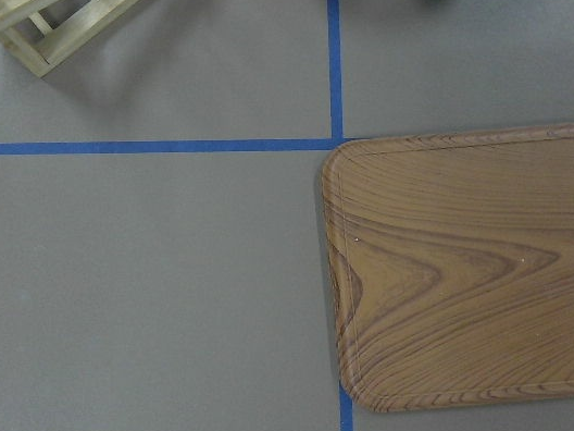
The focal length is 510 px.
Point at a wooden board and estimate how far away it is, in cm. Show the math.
Position in the image: (461, 235)
Endpoints: (457, 134), (477, 403)
Span in pixels = sqrt((477 - 457)^2 + (403 - 134)^2) = 270 px
Physical span: about 21.3 cm
Distance from the camera = focal length * physical span / span in pixels = 510 * 21.3 / 270 = 40.2 cm
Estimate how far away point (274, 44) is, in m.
0.440
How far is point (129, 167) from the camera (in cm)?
43.0
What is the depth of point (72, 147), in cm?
43.2
